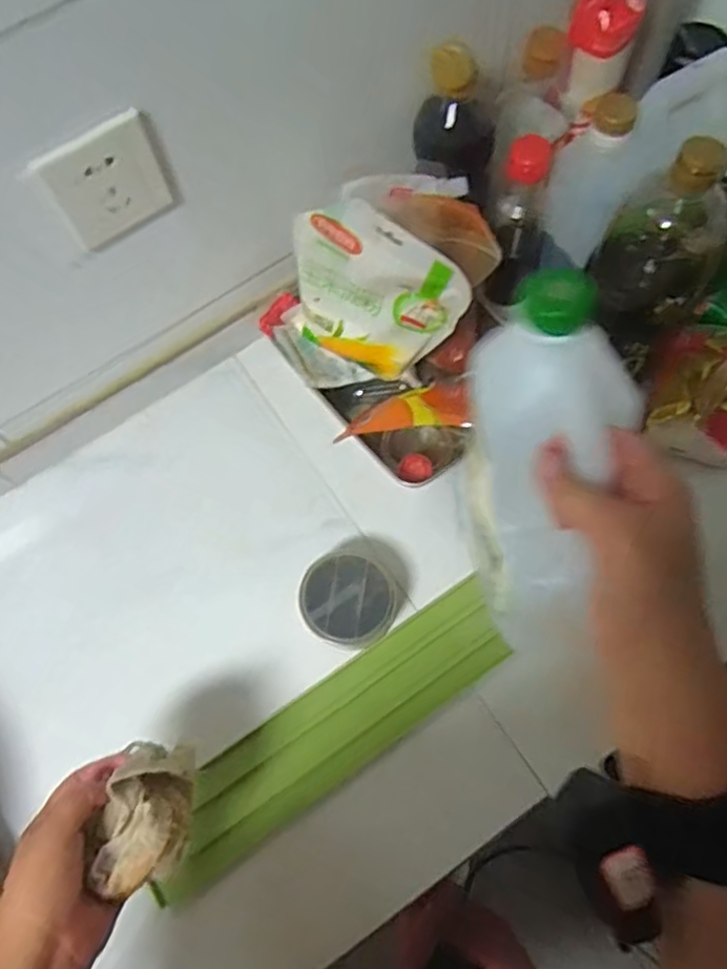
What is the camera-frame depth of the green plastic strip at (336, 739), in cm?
61.2
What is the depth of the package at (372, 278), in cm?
61.4
